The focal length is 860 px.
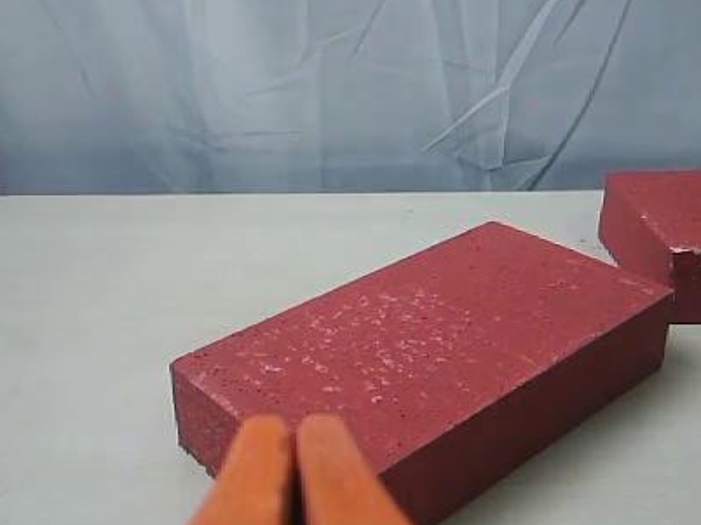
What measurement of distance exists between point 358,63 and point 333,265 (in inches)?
7.77

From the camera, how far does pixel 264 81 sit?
701 mm

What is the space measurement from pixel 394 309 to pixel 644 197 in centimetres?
22.3

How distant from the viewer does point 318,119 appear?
0.717 m

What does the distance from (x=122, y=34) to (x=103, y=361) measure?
12.44 inches

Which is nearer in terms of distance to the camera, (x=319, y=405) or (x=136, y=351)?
(x=319, y=405)

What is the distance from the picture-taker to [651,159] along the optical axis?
74.2 centimetres

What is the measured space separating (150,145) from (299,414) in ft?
1.394

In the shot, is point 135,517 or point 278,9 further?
point 278,9

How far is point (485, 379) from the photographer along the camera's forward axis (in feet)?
1.270

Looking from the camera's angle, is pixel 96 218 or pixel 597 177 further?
pixel 597 177

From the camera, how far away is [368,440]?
349mm

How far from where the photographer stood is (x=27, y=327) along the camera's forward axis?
20.24 inches

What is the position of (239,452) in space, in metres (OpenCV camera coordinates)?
(-0.013, 0.023, 0.102)

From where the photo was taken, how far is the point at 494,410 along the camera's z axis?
0.381 m

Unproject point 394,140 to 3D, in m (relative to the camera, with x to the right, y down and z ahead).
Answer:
(0.037, -0.103, 0.728)

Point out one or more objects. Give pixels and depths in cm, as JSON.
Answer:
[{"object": "back bricks", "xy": [698, 234], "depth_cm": 52.4}]

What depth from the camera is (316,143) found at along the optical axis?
0.728 metres
